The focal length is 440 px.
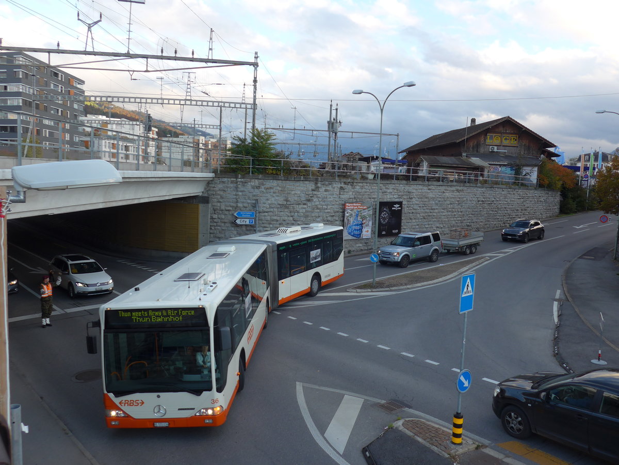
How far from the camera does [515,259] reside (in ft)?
87.1

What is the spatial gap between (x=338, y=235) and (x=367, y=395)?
11373 millimetres

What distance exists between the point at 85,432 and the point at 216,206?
1995 cm

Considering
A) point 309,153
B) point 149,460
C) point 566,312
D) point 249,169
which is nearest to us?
point 149,460

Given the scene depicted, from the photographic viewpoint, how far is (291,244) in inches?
655

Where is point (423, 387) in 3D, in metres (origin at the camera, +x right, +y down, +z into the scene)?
(2.56, 3.47, 9.82)

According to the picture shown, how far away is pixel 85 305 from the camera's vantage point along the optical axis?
17.2 meters

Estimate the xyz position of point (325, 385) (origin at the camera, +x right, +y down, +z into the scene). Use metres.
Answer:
(0.37, 3.44, 9.83)

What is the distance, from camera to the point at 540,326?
571 inches

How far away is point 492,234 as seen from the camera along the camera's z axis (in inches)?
1496

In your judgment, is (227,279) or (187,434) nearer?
(187,434)

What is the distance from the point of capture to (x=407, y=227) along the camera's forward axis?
32906 mm

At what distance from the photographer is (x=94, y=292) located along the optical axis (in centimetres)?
1806

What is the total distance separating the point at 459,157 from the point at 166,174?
126 ft

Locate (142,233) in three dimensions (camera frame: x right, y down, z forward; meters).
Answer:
(-10.90, 0.08, 28.58)

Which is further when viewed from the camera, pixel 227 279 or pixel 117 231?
pixel 117 231

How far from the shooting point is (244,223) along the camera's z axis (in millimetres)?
27047

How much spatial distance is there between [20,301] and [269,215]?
13962 millimetres

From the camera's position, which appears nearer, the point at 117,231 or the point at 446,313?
the point at 446,313

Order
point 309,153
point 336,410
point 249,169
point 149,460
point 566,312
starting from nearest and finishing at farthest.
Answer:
1. point 149,460
2. point 336,410
3. point 566,312
4. point 249,169
5. point 309,153

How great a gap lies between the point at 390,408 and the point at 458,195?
30.3m

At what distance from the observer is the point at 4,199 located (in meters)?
5.30

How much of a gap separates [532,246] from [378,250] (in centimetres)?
1187
